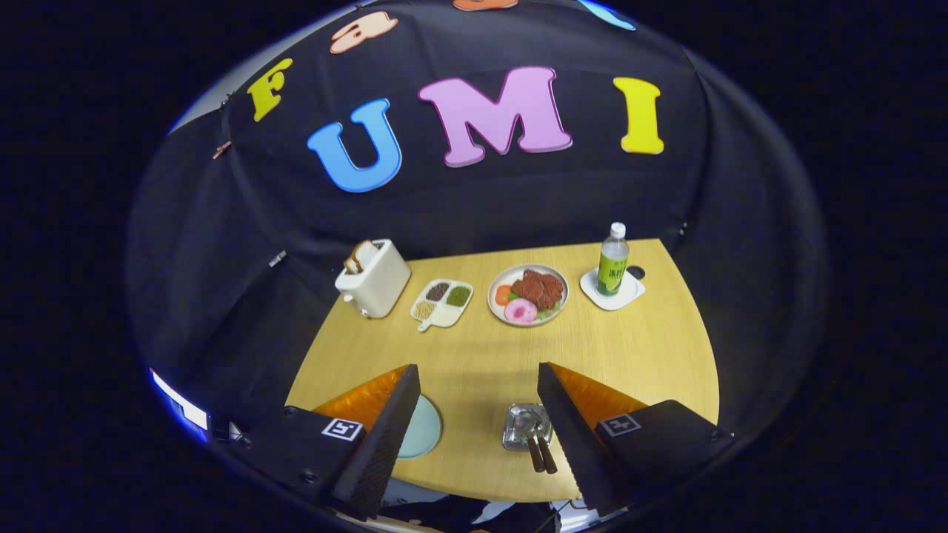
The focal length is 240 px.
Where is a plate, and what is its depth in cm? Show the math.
Pixel: (512, 275)
Endpoints: (487, 295), (568, 295)
Size in pixels = 568 - 487 = 81 px
True size ≈ 20.1 cm
Depth = focal length · true size / size in pixels = 240 · 20.1 / 81 = 59.6 cm
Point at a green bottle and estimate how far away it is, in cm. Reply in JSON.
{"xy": [613, 257], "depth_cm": 42.5}
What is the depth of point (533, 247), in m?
0.83
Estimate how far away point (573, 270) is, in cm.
63.5
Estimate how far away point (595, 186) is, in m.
0.63
